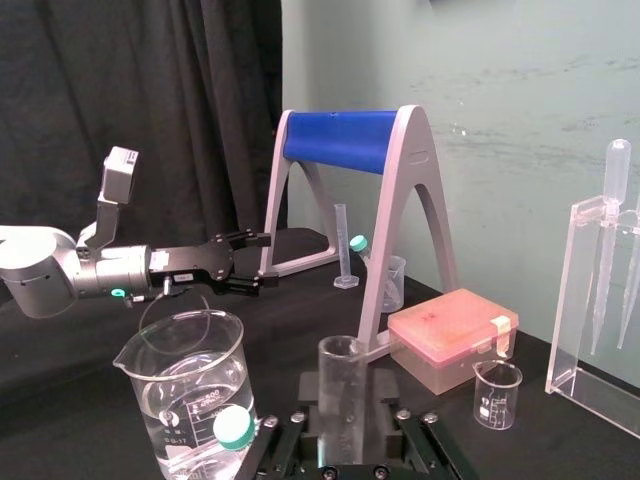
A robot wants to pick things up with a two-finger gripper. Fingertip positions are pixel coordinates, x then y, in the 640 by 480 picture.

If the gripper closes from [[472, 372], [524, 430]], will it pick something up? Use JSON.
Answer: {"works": true}

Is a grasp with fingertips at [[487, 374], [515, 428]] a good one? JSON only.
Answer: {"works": true}

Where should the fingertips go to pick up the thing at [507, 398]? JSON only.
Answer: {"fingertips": [[459, 391], [532, 407]]}

